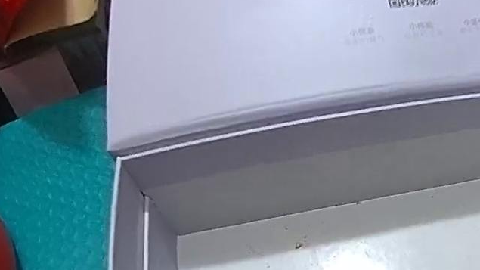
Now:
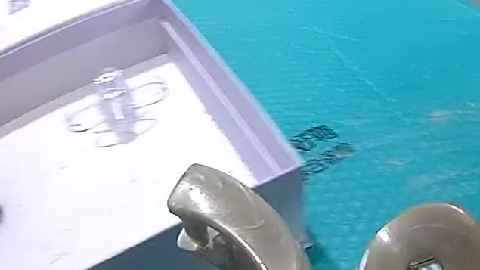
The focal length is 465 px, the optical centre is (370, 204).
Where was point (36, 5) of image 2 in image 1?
[445, 6]
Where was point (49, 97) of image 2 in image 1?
[429, 185]
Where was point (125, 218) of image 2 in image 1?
out of view
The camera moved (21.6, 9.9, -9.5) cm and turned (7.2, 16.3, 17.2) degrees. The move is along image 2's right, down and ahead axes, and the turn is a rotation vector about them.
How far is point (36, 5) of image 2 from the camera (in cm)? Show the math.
Same point in image 1: (445, 6)
Lens distortion: too large to triangulate
Depth ≈ 25.9 cm
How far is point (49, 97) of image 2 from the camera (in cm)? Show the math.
Same point in image 1: (429, 185)
Lens distortion: too large to triangulate
Depth ≈ 28.7 cm
